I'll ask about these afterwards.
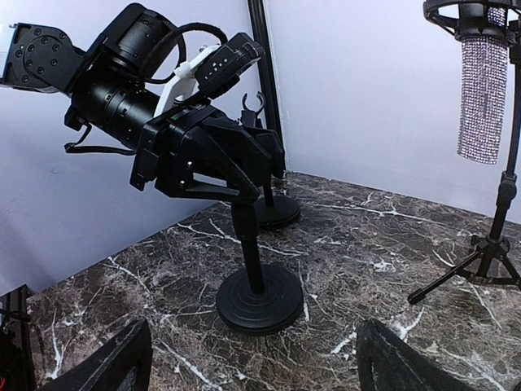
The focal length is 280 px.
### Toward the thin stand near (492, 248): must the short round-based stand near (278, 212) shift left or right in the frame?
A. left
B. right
B

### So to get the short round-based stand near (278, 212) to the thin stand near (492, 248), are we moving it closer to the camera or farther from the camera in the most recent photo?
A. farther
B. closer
B

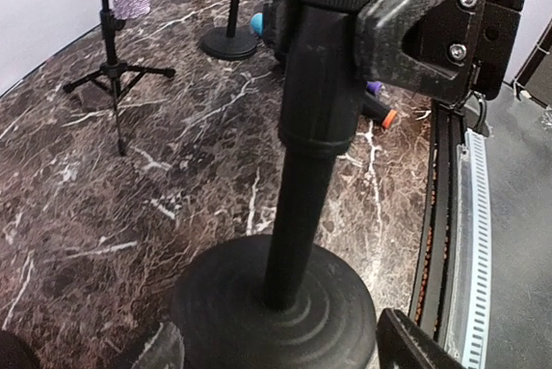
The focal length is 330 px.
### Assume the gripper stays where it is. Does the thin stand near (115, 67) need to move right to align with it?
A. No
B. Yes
B

